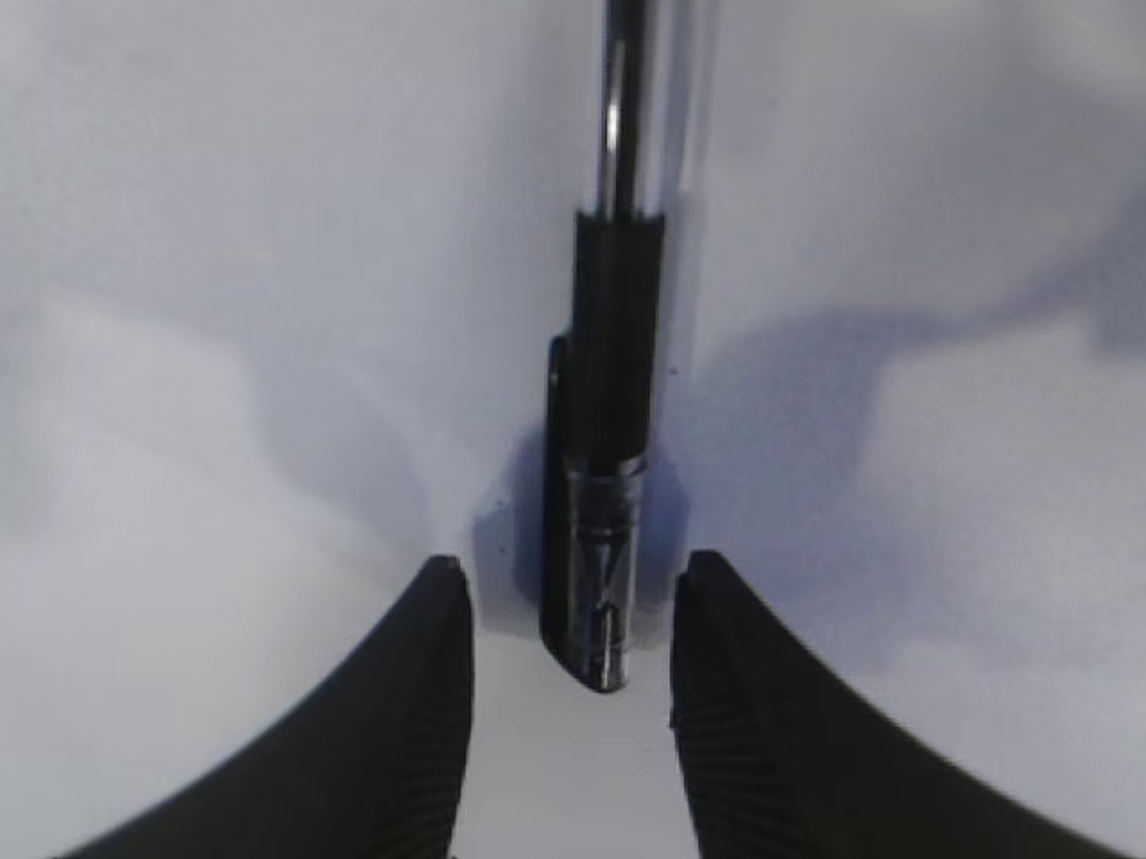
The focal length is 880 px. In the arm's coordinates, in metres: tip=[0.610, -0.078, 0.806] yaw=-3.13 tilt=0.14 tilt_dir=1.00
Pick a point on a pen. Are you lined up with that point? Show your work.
Pen: at (598, 407)
Where the gripper would land: (568, 580)
Error right in the image: about 0.004 m
Error up in the image: about 0.029 m
Image right, in the arm's axes = (cos(yaw), sin(yaw)) = (cos(-3.13), sin(-3.13)) = (-1.000, -0.012)
Image up, in the arm's axes = (-sin(yaw), cos(yaw)) = (0.012, -1.000)
Move = error right * image right + error up * image up = 0.004 * (-1.000, -0.012) + 0.029 * (0.012, -1.000) = (-0.004, -0.029) m
Target = tip + move = (0.610, -0.078) + (-0.004, -0.029) = (0.606, -0.107) m
Length of the move = sqrt((-0.004)^2 + (-0.029)^2) = 0.029 m
Lined up (within 0.02 m)? 0.029 >= 0.02, so no
